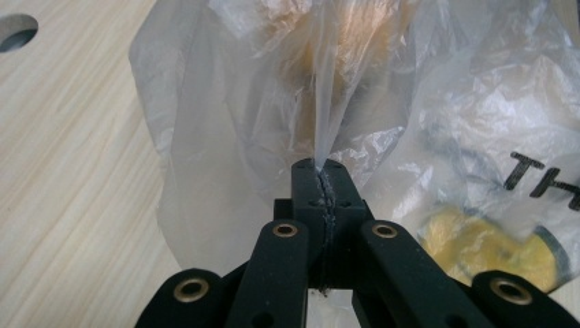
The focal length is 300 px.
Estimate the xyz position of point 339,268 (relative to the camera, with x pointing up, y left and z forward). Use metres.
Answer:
(-0.029, -0.014, 0.083)

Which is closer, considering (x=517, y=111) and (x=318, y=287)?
(x=318, y=287)

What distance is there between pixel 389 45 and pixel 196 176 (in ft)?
0.500

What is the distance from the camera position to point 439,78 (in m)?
0.230

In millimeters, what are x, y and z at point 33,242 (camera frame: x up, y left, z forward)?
(-53, 173, 199)

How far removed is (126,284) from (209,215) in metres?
0.067

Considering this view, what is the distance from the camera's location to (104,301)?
0.185 meters

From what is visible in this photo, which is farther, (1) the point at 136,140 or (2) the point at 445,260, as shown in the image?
(1) the point at 136,140

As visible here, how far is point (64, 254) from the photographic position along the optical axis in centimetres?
19.6

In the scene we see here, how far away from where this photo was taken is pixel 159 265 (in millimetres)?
194

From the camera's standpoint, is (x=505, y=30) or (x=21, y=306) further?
(x=505, y=30)

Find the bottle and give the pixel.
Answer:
(342, 26)

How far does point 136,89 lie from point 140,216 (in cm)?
11.3

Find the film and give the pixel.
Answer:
(322, 140)

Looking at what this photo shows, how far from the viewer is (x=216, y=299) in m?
0.054

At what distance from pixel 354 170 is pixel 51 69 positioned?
0.279m

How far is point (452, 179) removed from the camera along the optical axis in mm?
212

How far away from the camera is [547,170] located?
0.214 metres

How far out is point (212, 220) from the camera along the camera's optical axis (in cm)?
20.4
